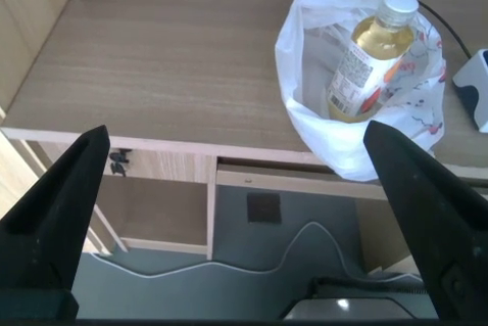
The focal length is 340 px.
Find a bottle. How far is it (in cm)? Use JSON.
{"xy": [382, 36], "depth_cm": 38.5}
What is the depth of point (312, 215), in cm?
114.9
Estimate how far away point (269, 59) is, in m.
0.56
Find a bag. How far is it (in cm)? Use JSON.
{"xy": [332, 5], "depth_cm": 51.9}
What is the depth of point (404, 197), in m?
0.10
